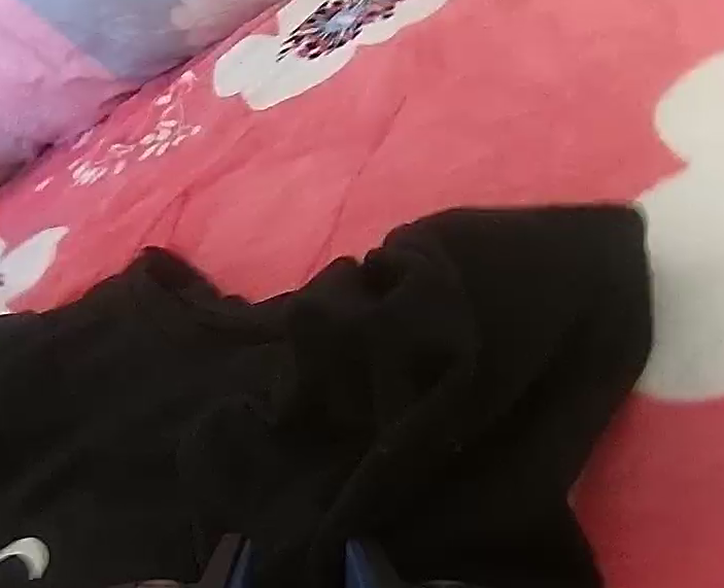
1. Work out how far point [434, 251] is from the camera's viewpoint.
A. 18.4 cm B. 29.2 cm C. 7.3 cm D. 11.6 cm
A
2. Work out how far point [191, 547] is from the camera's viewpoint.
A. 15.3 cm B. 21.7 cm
B
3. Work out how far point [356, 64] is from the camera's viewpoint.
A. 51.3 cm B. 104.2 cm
A
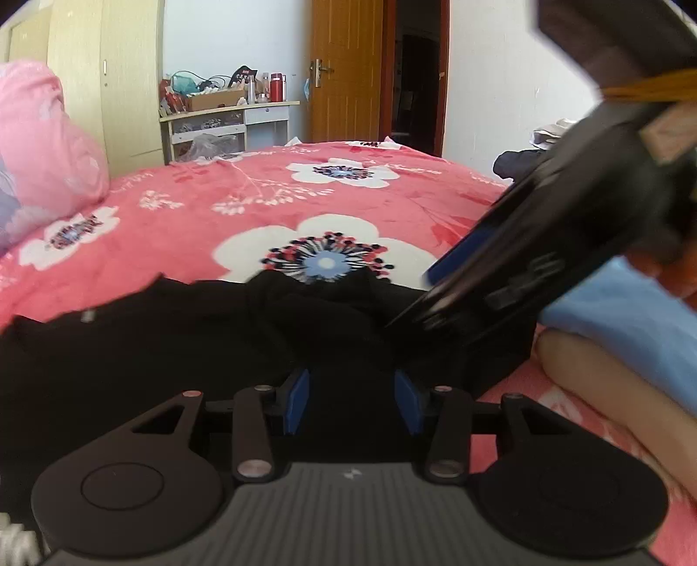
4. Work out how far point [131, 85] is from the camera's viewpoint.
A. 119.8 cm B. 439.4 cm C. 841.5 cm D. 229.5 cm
A
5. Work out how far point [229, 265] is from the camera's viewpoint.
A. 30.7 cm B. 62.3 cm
A
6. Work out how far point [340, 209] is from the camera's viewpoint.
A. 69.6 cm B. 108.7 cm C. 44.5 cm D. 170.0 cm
C
